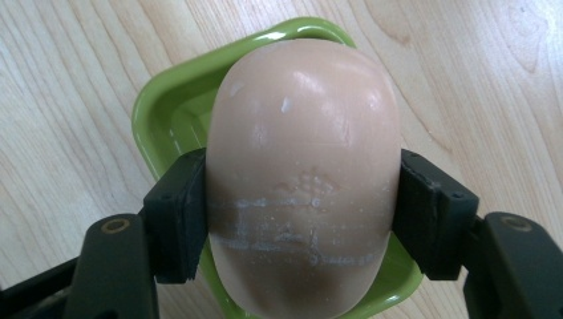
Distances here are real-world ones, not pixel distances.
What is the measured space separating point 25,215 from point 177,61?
4.11 inches

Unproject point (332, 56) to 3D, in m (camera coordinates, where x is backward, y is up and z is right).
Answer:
(-0.076, 0.027, 0.014)

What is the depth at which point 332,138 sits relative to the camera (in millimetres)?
73

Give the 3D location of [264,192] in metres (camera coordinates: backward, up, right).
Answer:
(-0.076, -0.009, -0.004)

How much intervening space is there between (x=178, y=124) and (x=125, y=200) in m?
0.049

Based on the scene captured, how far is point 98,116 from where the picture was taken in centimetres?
13.7

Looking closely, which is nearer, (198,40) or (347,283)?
(347,283)

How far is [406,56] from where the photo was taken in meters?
0.150

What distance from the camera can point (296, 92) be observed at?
0.072m

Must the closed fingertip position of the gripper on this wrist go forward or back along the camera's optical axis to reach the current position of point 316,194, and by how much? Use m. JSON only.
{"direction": "back", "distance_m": 0.037}

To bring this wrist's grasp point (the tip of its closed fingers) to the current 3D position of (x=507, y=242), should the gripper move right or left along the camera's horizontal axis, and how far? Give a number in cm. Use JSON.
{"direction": "right", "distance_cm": 3.8}

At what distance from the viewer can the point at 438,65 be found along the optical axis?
15.2cm

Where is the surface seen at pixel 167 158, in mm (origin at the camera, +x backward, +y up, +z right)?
(-117, 0, -46)

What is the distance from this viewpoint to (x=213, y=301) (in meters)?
0.153

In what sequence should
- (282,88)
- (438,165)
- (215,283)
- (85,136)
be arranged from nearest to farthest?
(282,88), (215,283), (85,136), (438,165)

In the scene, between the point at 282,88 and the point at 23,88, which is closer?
the point at 282,88

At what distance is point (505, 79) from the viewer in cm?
15.7

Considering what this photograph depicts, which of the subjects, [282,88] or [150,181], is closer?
[282,88]

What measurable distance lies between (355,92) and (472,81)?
4.70 inches

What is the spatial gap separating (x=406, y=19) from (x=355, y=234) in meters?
0.123

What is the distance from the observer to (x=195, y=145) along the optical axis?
5.45 inches

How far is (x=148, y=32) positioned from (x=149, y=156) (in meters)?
0.067

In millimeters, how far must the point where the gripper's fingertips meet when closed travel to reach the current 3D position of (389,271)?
68

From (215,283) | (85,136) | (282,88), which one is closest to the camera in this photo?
(282,88)

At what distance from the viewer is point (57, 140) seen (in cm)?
13.7

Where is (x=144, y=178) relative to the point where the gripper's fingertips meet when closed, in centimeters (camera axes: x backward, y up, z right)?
(-3.0, -0.3, -7.7)
